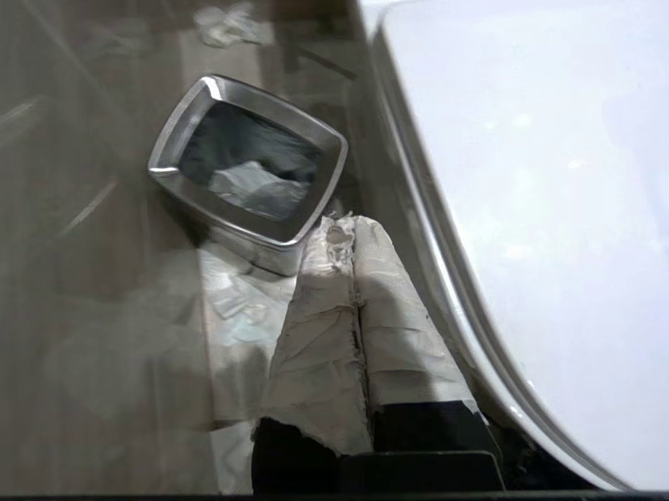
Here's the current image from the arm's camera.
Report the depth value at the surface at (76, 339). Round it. 36 cm
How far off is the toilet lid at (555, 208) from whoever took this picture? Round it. 42 cm
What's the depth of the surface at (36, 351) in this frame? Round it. 31 cm
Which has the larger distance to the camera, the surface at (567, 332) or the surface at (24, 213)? the surface at (567, 332)
